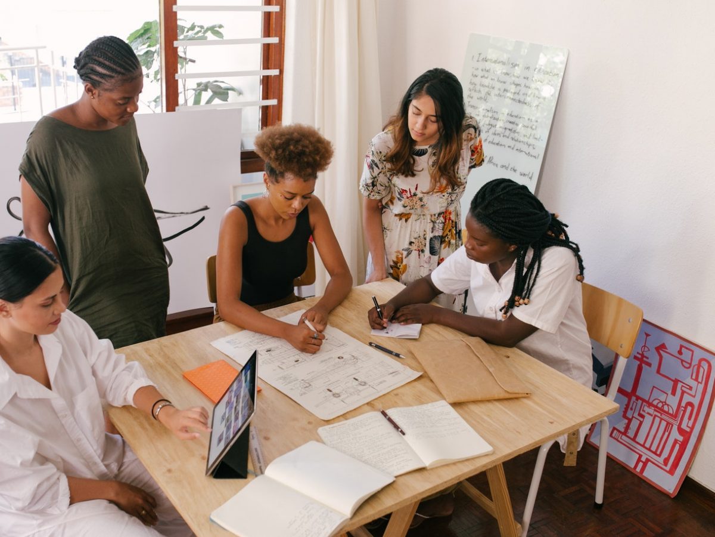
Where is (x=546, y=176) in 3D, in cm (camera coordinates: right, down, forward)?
(85, -41, 307)

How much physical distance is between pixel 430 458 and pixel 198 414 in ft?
1.77

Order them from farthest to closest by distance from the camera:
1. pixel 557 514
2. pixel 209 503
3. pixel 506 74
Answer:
pixel 506 74 > pixel 557 514 > pixel 209 503

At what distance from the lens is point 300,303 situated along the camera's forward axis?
2289 millimetres

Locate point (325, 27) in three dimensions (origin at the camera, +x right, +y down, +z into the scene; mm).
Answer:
(-161, -1211, 3445)

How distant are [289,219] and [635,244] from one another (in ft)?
4.57

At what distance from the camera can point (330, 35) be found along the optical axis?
3480mm

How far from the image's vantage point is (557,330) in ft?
7.11

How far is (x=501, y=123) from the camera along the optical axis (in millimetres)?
3229

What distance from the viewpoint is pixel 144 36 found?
329cm

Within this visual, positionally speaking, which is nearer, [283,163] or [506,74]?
[283,163]

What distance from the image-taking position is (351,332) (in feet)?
6.97

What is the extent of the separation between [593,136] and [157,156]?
192 centimetres

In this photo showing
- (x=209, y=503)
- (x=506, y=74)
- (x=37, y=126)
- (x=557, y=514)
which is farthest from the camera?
(x=506, y=74)

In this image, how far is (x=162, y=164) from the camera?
3.15m

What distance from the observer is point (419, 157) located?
2.58 m

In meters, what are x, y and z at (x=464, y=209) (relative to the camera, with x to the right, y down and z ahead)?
(0.56, -0.31, 3.60)

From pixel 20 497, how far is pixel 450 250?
1.78 metres

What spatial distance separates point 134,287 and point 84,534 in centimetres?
95

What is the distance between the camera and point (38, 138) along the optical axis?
1.98 meters

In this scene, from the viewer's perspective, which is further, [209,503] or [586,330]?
[586,330]

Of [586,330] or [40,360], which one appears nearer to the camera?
[40,360]

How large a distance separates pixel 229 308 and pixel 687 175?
5.61ft
